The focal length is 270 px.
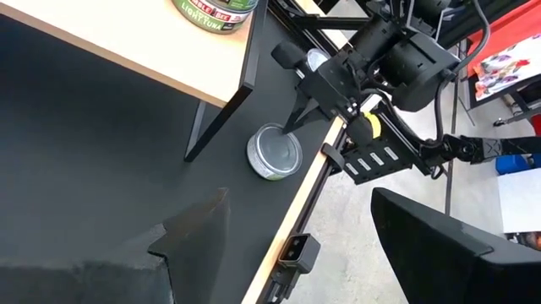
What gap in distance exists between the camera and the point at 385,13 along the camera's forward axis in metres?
0.332

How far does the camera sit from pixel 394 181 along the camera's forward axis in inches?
82.88

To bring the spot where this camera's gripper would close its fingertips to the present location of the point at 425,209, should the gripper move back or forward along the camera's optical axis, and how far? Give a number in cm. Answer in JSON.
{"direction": "back", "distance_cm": 2.7}

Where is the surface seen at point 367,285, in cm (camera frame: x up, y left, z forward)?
(-75.4, -54.3, 156.5)

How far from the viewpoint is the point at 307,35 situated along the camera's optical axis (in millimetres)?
614

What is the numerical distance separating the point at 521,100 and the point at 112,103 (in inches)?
189.11

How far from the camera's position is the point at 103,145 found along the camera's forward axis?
1.048 feet

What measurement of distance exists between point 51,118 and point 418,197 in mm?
2423

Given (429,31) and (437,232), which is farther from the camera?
(429,31)

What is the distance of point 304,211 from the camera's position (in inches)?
17.78

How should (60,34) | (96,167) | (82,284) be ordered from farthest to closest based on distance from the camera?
(96,167) > (60,34) > (82,284)

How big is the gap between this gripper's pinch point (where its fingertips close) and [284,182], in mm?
340

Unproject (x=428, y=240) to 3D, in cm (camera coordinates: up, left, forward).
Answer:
(-2.2, -4.1, 7.1)

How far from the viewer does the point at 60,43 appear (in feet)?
1.094

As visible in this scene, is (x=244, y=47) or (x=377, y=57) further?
(x=377, y=57)

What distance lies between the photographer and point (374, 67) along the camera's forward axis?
0.357 meters

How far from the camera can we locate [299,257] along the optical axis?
1.167 feet

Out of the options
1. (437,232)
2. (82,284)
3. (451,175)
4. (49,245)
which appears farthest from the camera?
(451,175)

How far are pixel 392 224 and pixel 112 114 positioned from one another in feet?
1.155

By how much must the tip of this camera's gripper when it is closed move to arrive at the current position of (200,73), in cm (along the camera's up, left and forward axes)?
(9.4, 7.6, 14.2)

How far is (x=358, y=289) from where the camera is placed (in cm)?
152.6

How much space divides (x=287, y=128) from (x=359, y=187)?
60.09 inches

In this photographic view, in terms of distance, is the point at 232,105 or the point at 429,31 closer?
the point at 232,105

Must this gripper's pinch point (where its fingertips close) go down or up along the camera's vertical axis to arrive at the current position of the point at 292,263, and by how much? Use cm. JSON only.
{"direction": "down", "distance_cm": 12.4}

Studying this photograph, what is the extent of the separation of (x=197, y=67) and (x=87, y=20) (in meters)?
0.088

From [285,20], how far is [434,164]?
19.71 inches

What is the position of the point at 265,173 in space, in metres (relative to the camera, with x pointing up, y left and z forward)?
(-0.028, 0.010, 0.407)
